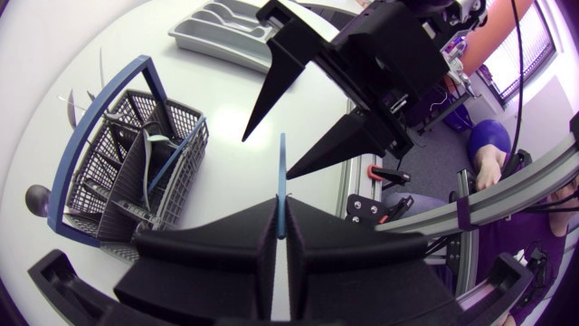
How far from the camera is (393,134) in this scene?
0.15 meters

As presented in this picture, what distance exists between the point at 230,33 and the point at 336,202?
0.48 m

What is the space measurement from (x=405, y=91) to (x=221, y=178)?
0.32 metres

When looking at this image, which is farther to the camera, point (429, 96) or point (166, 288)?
point (429, 96)

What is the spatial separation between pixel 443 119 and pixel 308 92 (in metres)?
2.47

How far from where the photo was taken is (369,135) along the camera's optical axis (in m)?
0.14

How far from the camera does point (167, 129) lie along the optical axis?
308mm

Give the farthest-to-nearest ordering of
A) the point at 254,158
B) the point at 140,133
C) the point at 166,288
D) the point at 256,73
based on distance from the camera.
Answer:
the point at 256,73 > the point at 254,158 > the point at 140,133 > the point at 166,288

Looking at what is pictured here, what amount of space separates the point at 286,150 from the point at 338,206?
151 millimetres

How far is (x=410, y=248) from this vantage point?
3.6cm

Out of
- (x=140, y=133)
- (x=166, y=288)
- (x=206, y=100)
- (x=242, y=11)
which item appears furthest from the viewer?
(x=242, y=11)

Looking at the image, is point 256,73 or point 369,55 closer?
point 369,55

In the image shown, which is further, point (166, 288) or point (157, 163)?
point (157, 163)

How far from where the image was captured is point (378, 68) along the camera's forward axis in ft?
0.37

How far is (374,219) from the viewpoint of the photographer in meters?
0.34

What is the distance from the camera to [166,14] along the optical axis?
52.3 centimetres

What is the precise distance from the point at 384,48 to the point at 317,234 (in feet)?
0.26

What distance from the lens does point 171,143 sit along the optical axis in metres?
0.24

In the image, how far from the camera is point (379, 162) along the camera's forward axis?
41.5cm

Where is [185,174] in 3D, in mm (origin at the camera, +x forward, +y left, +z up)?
(261, 133, -37)

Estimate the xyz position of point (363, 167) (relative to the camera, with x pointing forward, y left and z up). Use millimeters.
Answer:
(392, -167, -41)

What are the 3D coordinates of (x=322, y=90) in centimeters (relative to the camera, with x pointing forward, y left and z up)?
(51.7, -10.9, 15.1)

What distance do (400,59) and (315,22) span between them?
78.3 centimetres
